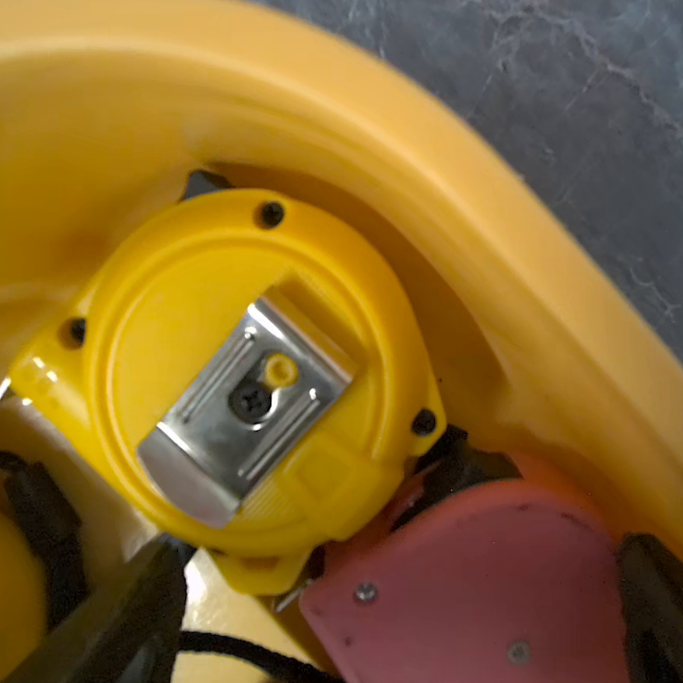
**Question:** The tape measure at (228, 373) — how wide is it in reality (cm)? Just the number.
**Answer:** 5.7

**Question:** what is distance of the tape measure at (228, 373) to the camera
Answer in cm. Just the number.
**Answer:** 8.0

